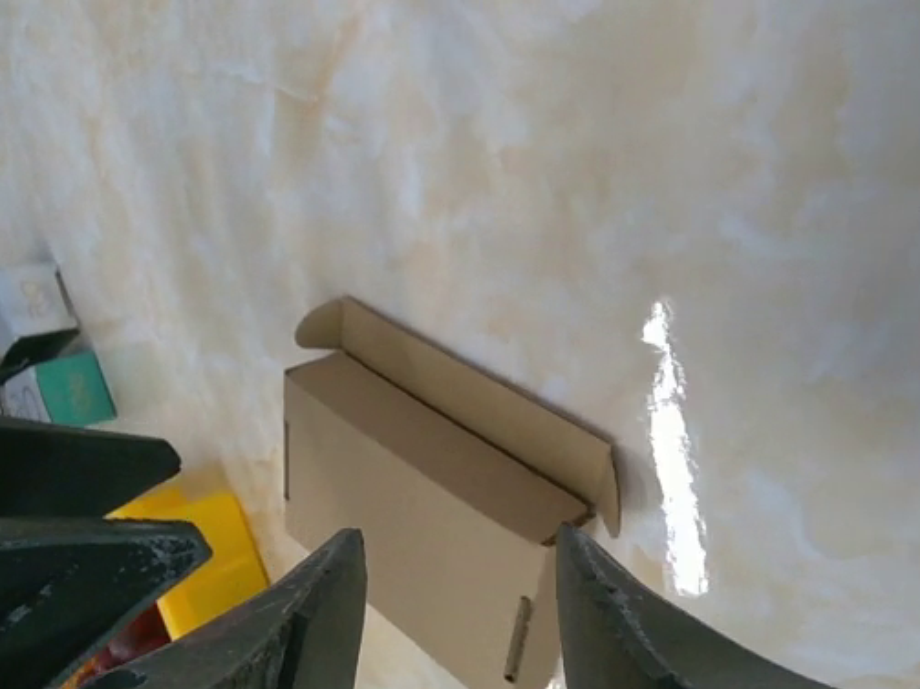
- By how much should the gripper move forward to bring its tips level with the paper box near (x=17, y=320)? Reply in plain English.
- Looking down the gripper's axis, the fingertips are behind the paper box near (x=17, y=320) by 280 mm.
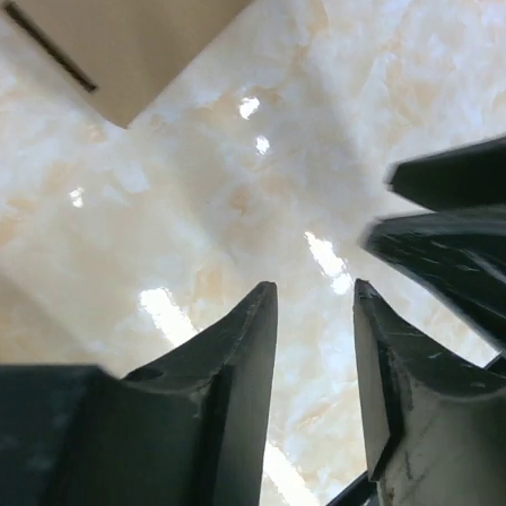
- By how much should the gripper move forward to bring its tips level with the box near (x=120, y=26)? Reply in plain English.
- Looking down the gripper's axis, the fingertips are behind the box near (x=120, y=26) by 99 mm.
